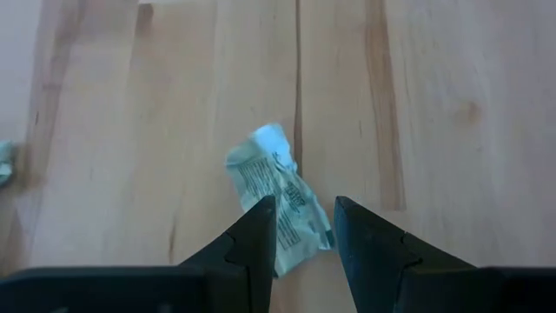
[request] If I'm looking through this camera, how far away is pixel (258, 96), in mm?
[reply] 133 millimetres
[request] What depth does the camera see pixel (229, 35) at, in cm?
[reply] 14.3 centimetres
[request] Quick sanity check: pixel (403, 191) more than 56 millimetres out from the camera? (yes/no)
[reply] Yes
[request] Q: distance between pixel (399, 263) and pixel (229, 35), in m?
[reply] 0.129 metres
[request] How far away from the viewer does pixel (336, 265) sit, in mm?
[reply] 113 millimetres
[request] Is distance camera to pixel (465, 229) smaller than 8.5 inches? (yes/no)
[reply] Yes
